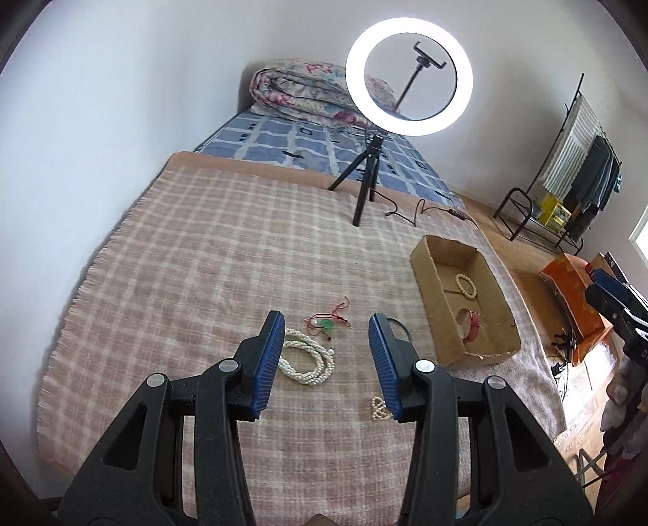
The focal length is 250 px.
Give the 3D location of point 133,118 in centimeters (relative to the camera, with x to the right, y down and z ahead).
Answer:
(-35.6, -25.5, 30.8)

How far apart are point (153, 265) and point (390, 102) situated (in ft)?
3.797

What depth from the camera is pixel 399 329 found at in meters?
0.367

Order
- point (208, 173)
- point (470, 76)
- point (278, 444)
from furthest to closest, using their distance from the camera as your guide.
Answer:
point (208, 173) > point (470, 76) > point (278, 444)

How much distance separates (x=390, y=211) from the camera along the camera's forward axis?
62.6cm

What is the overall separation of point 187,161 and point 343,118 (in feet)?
2.773

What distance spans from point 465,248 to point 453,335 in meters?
0.250

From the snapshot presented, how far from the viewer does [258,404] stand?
2.68 inches

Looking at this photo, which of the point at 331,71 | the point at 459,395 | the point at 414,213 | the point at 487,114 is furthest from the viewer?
the point at 487,114

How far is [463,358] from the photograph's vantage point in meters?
0.293

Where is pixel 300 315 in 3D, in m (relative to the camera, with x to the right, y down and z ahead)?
(-0.035, 0.085, 0.342)

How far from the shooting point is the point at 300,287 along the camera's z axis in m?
0.377

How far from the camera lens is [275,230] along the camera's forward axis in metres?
0.455

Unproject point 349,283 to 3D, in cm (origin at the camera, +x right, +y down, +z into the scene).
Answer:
(4.1, 4.6, 41.1)

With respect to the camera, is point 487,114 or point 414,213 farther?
point 487,114

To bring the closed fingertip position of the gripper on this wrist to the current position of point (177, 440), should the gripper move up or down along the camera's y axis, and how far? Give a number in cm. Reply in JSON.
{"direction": "down", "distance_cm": 2.6}

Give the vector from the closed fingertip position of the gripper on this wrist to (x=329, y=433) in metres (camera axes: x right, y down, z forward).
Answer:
(0.005, 0.172, 0.105)

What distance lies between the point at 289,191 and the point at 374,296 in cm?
31.4

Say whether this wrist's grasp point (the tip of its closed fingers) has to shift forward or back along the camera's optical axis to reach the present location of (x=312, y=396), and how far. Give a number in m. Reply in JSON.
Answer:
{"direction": "forward", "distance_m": 0.135}

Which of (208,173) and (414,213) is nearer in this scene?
(208,173)

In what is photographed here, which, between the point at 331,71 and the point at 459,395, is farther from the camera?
the point at 331,71

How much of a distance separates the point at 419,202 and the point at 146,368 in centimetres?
77.2

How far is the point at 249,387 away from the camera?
0.070 meters

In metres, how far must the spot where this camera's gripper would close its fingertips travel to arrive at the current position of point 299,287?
0.250

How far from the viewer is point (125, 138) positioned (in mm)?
307

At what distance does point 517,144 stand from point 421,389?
8.047ft

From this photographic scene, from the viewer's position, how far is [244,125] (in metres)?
0.909
